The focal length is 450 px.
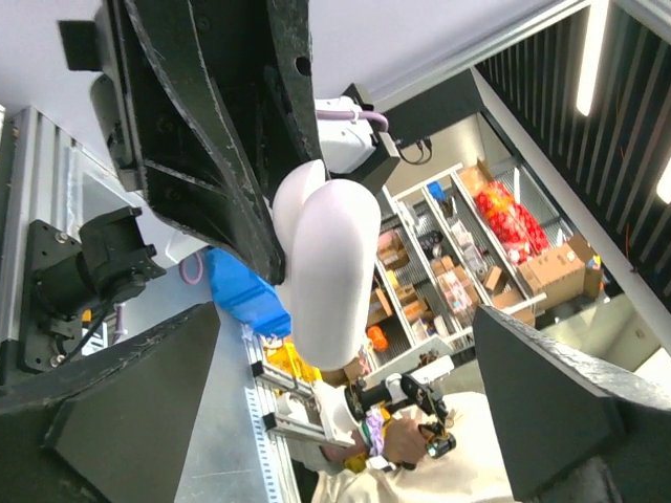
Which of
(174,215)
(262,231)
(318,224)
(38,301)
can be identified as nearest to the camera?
(318,224)

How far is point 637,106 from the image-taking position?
2.94 m

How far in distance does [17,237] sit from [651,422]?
61.7 cm

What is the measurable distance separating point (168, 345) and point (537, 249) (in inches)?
162.43

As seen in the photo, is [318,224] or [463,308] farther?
[463,308]

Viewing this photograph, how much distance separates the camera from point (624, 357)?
4065 millimetres

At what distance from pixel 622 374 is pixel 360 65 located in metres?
0.80

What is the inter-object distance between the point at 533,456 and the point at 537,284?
152.38 inches

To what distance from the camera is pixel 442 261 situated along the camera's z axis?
13.287 feet

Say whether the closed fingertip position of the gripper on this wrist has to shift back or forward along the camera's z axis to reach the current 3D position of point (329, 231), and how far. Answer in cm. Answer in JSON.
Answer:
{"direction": "back", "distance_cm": 2.5}

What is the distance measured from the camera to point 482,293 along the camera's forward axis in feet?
12.39

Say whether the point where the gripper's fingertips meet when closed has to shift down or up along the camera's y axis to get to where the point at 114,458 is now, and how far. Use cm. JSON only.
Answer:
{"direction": "down", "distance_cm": 2.0}

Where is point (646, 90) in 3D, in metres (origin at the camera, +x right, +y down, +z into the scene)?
(1.970, -1.019, 2.773)

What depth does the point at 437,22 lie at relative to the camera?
0.77 meters

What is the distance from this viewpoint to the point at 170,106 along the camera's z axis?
17.9 centimetres

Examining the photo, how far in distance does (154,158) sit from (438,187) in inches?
169.69

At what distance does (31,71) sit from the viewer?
634mm

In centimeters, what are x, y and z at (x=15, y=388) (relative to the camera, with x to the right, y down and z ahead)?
(-5.5, 2.3, 7.8)

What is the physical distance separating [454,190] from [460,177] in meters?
0.16

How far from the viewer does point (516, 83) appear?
4.31 meters

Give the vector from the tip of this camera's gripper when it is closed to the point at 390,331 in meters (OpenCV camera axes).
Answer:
(0.515, 0.727, 4.036)

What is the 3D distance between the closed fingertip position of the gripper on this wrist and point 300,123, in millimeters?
75

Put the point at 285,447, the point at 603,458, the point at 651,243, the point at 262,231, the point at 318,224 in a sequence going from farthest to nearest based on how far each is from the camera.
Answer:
the point at 651,243 → the point at 285,447 → the point at 262,231 → the point at 318,224 → the point at 603,458

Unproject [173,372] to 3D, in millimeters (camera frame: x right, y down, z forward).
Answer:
(-41, 31, 115)

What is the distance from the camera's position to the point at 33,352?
46.5 centimetres

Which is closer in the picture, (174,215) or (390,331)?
(174,215)

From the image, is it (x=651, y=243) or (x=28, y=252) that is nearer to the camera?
(x=28, y=252)
